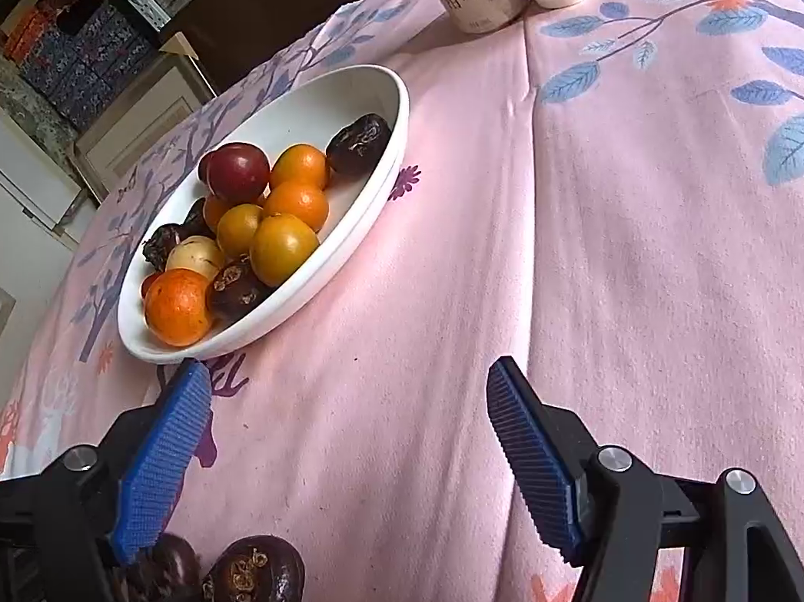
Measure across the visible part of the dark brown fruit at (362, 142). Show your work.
Actual size ≈ 4.2 cm
Opposite edges: (334, 171), (384, 121)
Apparent size = √((384 - 334)² + (171 - 121)²) = 71 px
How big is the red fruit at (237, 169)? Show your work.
Actual size ≈ 3.7 cm
Opposite edges: (237, 143), (237, 203)
Apparent size = 203 - 143 = 60 px
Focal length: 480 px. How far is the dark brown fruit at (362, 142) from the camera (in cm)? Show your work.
Distance = focal length · actual size / apparent size = 480 · 4.2 / 71 = 28.4 cm
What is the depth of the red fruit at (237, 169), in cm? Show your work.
Distance = focal length · actual size / apparent size = 480 · 3.7 / 60 = 29.6 cm
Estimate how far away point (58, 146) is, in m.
1.448
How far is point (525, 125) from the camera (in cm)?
23.1
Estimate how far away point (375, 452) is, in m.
0.171
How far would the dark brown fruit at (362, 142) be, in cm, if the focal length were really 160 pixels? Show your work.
Distance = focal length · actual size / apparent size = 160 · 4.2 / 71 = 9.5 cm
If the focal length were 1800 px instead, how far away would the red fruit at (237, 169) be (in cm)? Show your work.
Distance = focal length · actual size / apparent size = 1800 · 3.7 / 60 = 111.0 cm
